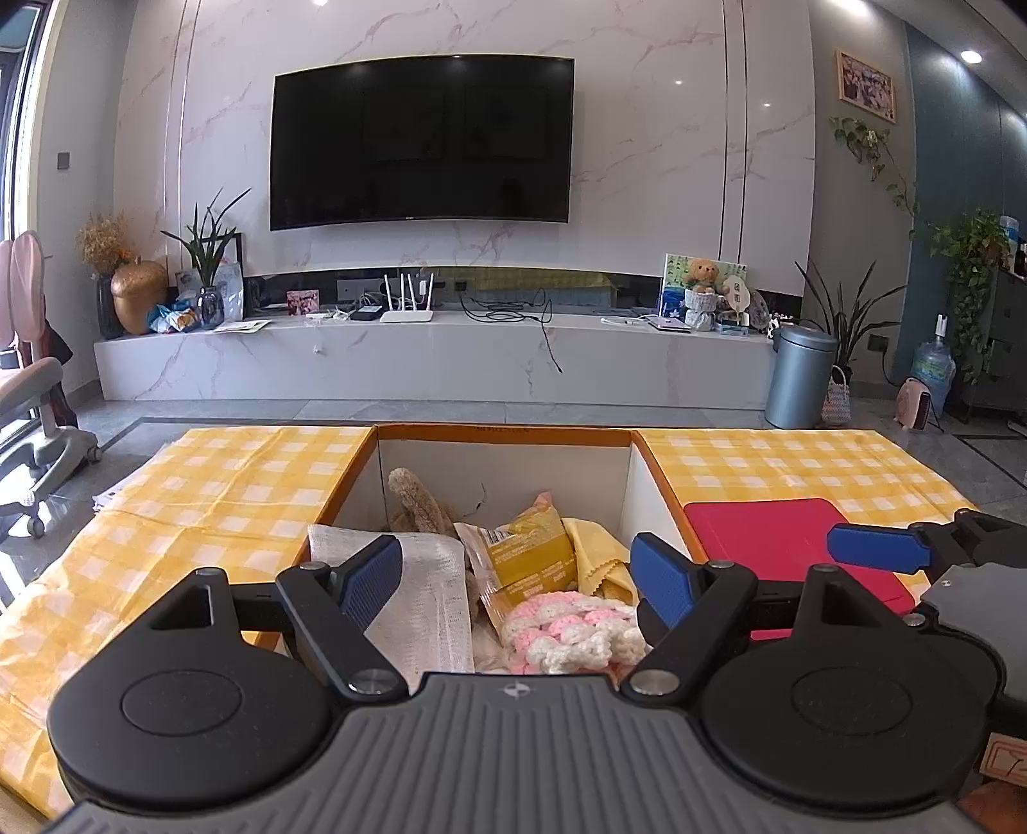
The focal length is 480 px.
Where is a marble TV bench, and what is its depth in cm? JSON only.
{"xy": [437, 353], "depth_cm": 164.9}
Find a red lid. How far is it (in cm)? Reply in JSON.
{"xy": [784, 539], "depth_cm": 23.1}
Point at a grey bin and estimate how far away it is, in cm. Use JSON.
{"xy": [800, 376], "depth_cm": 152.7}
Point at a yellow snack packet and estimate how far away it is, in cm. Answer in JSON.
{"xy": [530, 546], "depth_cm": 29.5}
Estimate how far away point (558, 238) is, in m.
1.724
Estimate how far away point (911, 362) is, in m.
1.938
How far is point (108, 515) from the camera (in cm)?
38.4
